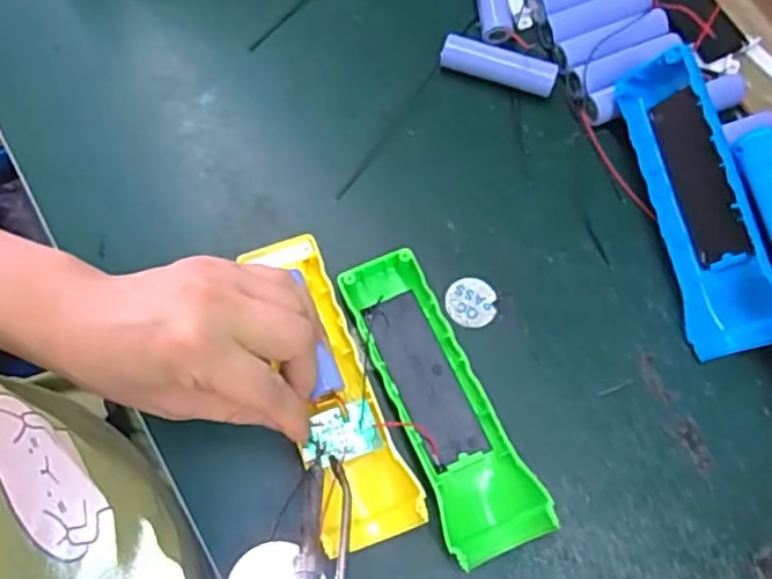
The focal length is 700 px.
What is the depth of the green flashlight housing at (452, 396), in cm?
34.8
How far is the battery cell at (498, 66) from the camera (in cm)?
39.5
